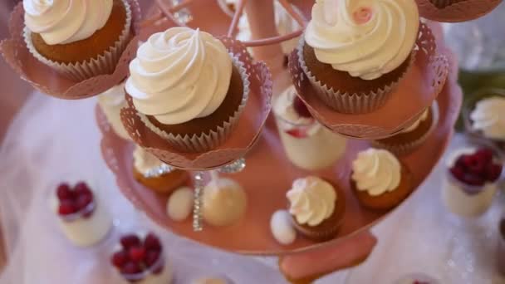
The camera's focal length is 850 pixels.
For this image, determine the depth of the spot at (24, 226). About 81.1 cm
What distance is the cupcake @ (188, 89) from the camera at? About 48.8 cm
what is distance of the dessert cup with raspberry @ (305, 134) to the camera About 60.6 cm
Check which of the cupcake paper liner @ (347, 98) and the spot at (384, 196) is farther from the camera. The spot at (384, 196)
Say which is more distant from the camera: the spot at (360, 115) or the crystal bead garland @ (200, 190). The crystal bead garland @ (200, 190)
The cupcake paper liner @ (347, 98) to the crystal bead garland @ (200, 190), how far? About 15.0 cm
